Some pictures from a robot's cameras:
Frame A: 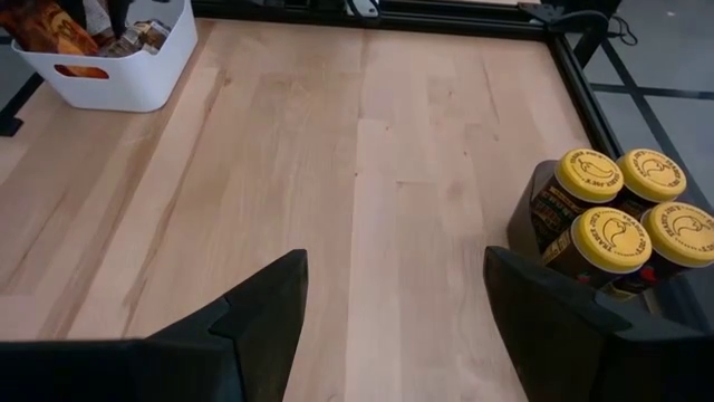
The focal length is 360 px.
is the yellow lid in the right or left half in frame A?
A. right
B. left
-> A.
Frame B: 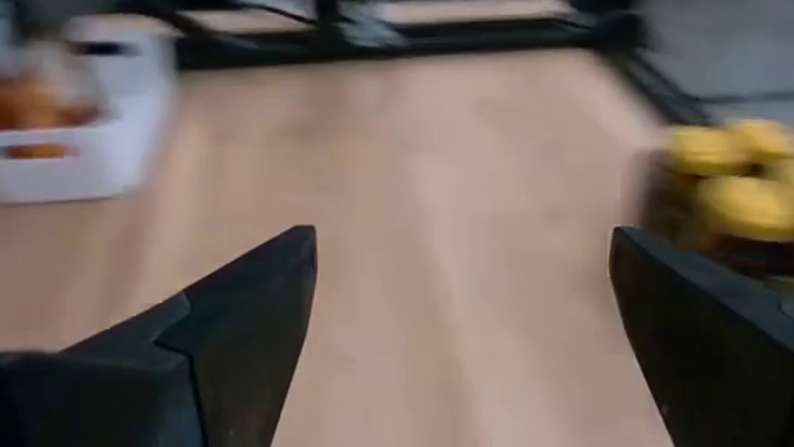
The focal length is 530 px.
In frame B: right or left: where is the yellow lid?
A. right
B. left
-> A.
